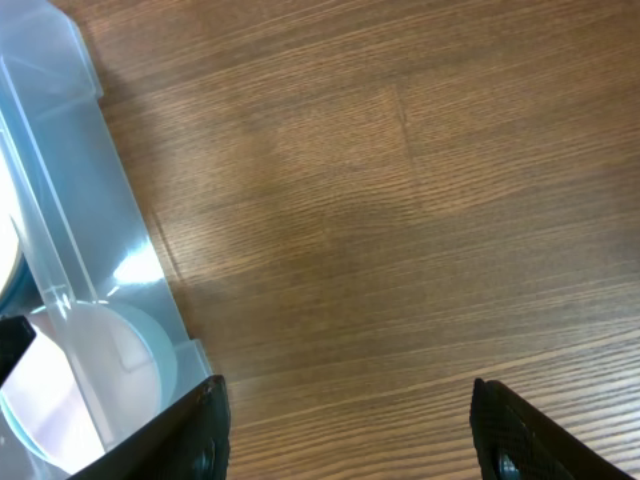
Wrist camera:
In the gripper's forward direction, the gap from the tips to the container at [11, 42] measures 0.20 meters.
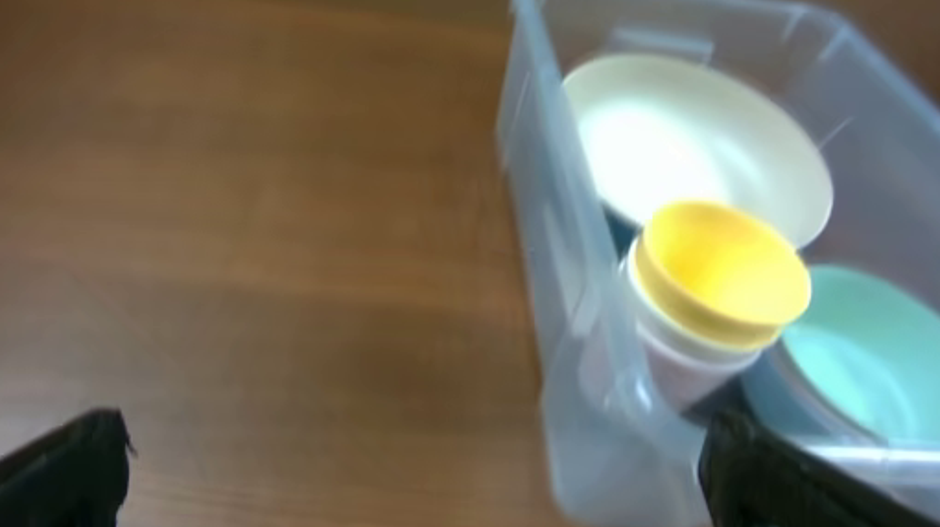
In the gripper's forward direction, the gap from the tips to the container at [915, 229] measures 0.28 meters.
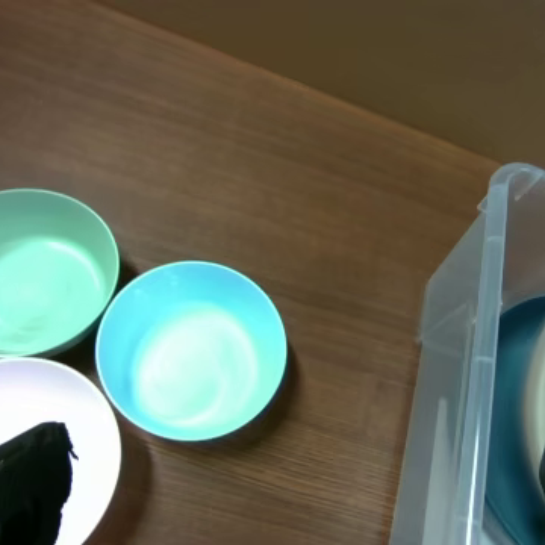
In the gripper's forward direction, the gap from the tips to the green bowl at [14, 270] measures 0.25 meters.
